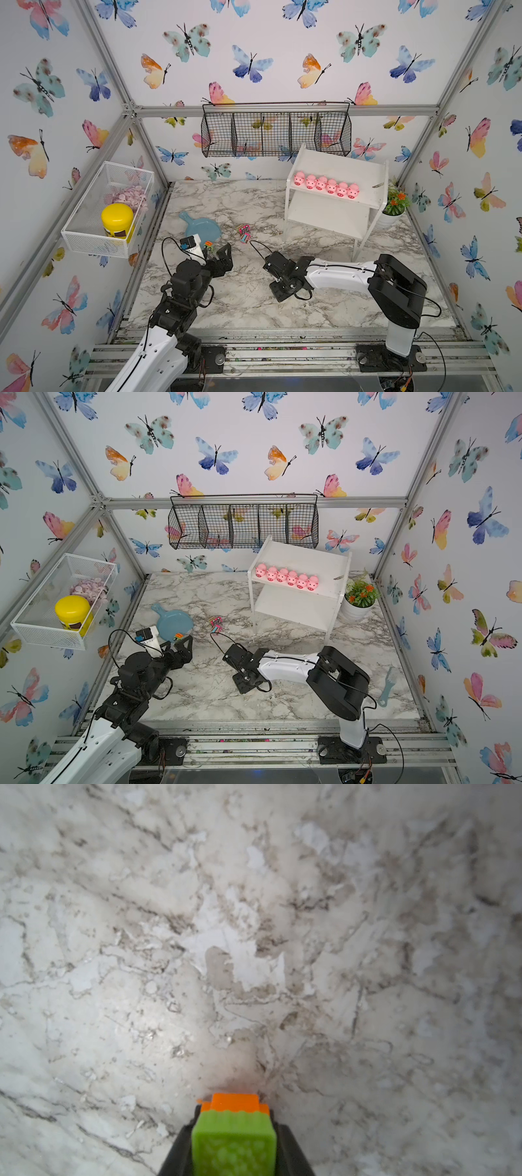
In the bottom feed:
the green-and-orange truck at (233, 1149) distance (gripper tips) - 2 centimetres.
